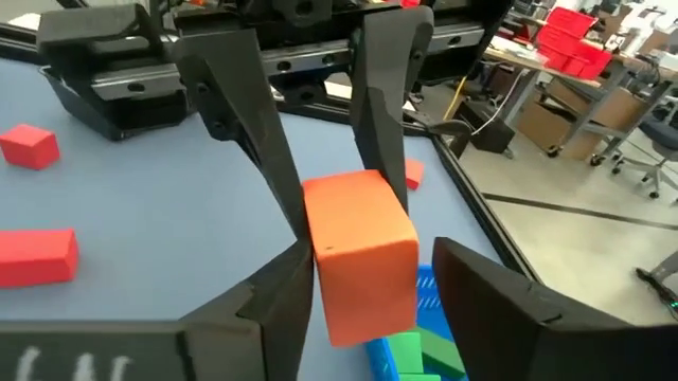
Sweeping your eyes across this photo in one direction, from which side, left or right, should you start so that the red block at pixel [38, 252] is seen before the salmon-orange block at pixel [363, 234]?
left

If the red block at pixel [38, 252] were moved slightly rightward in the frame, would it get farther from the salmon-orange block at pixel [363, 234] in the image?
no

